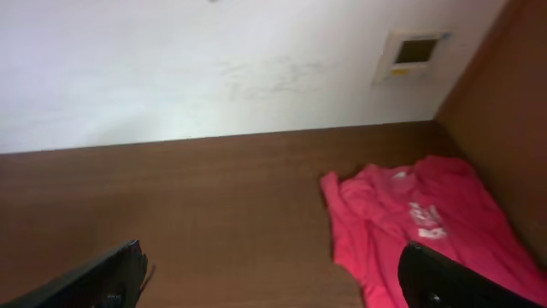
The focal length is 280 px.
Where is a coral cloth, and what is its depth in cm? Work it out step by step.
Location: (424, 204)
Opposite edges: (332, 232), (511, 230)
Size in pixels = √((511 − 332)² + (232 − 230)²) = 179 px
Real size ≈ 35.3 cm
Depth = focal length × real size ÷ size in pixels = 280 × 35.3 ÷ 179 = 55.2 cm
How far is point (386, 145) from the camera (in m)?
0.700
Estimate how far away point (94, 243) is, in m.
0.522
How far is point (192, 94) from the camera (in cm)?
60.0
